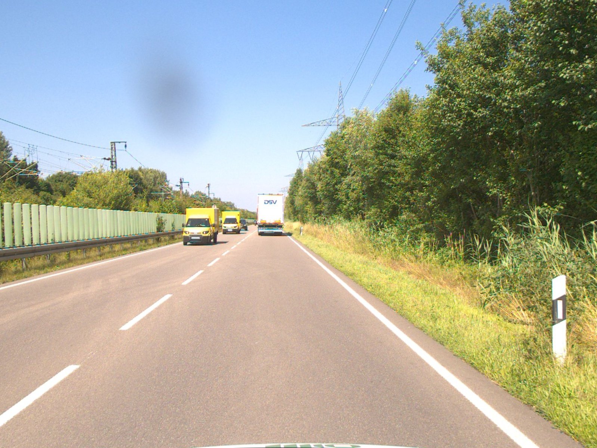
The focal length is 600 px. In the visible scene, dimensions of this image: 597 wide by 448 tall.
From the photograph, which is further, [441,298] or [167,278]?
[167,278]

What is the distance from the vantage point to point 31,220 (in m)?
18.2

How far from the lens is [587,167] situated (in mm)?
12678

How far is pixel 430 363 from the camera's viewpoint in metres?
6.66

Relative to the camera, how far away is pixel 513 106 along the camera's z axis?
14.4 m

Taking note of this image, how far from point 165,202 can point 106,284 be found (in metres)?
47.6

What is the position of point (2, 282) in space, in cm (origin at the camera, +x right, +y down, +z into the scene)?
(-737, 138, 1478)

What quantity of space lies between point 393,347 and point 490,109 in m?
10.4

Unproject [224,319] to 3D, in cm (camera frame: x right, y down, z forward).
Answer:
(-115, 141, 937)

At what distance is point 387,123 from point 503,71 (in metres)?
14.4

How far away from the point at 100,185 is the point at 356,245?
1959cm

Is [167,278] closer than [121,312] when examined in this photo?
No

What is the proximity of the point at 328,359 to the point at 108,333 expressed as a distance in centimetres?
320

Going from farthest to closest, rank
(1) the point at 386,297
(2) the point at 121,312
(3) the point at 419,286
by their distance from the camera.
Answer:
(3) the point at 419,286, (1) the point at 386,297, (2) the point at 121,312

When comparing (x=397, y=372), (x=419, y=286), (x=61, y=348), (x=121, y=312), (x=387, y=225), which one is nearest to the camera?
(x=397, y=372)

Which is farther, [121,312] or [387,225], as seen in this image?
[387,225]

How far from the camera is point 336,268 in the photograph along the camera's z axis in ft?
62.5

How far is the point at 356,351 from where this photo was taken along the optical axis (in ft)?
23.5

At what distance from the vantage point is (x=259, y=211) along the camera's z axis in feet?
190

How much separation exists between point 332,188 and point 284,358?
45.7m

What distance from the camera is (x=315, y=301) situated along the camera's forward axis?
11637mm

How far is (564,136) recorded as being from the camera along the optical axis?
13.5 m

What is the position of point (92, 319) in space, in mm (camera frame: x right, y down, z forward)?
(-3202, 1406, 9275)
